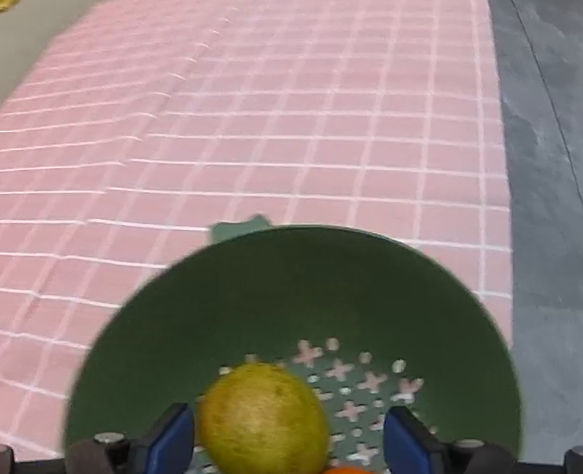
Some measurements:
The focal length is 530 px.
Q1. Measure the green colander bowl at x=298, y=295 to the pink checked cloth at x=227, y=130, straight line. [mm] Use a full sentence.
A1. The direct distance between the green colander bowl at x=298, y=295 and the pink checked cloth at x=227, y=130 works out to 250 mm.

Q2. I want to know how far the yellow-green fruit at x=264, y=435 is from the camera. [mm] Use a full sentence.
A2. From the lens, the yellow-green fruit at x=264, y=435 is about 220 mm away.

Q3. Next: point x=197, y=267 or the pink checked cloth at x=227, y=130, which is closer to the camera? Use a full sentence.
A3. Comparing how far point x=197, y=267 and the pink checked cloth at x=227, y=130 are from the camera, the nearer is point x=197, y=267.

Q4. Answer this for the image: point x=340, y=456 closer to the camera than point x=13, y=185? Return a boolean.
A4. True

